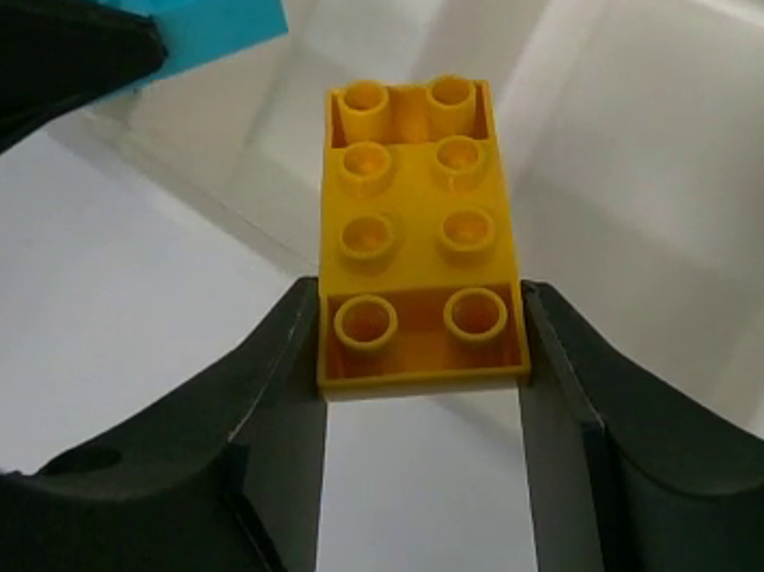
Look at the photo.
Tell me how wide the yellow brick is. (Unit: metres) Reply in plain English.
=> Width-wise, the yellow brick comes in at 0.031 m.
